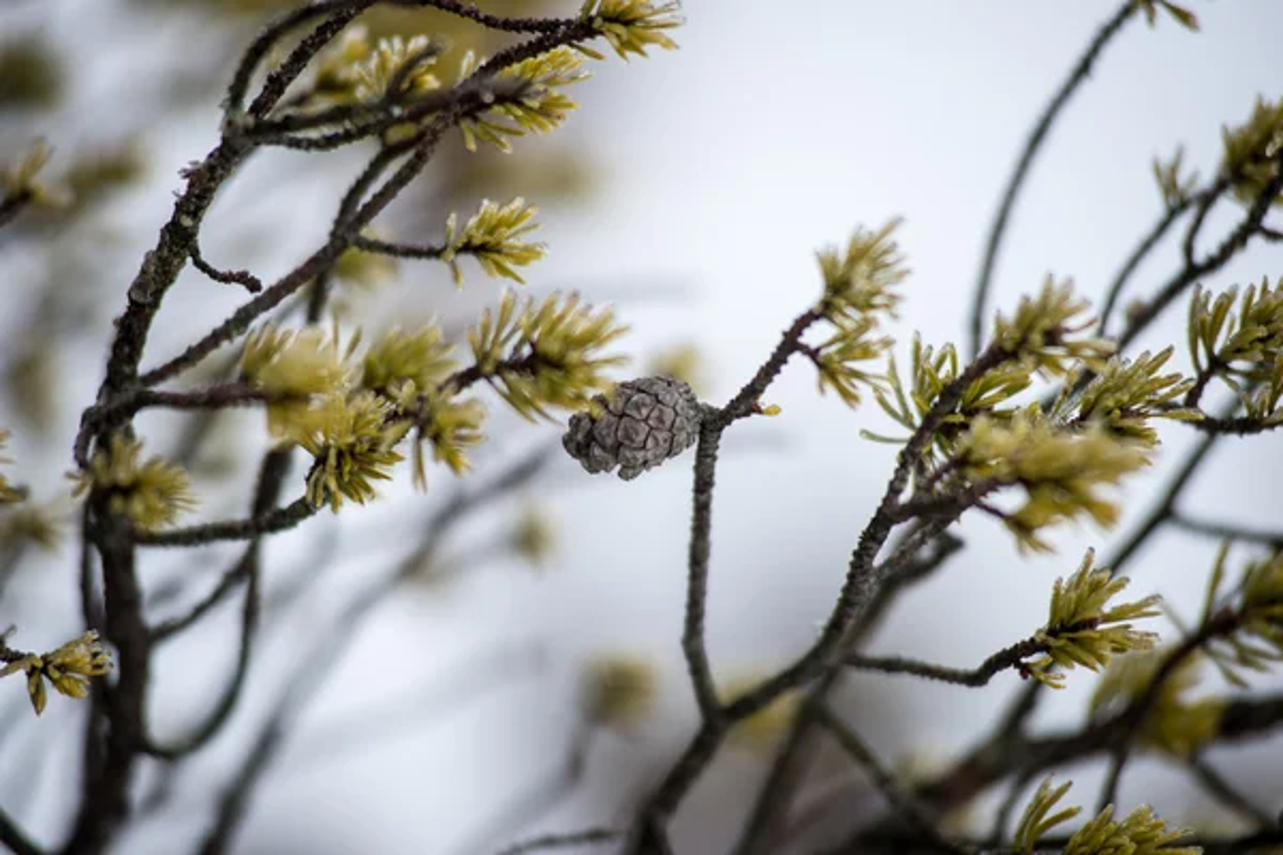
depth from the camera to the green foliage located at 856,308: 35 cm
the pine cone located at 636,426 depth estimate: 35 cm
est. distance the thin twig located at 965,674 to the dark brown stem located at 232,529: 20 cm
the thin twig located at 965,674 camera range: 37 cm
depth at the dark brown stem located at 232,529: 37 cm
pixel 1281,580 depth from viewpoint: 36 cm
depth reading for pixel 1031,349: 33 cm
